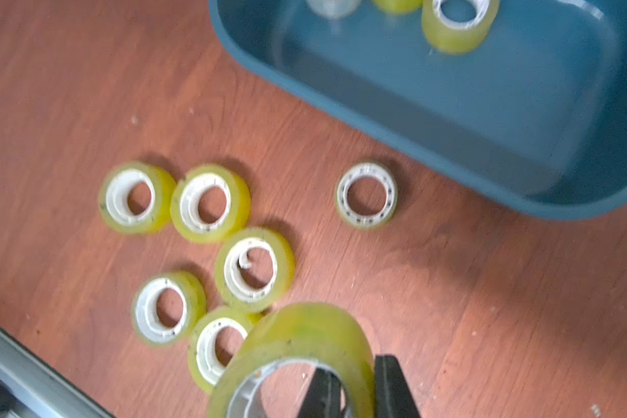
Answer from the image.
With the gripper opened to 2cm, will the yellow-tinted roll seen at column 132, row 173 fit between the fingers? Answer in JSON.
=> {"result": false}
The yellow-tinted roll seen at column 132, row 173 is how far from the camera, in centimetres? Answer in JSON.
=> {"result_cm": 23.4}
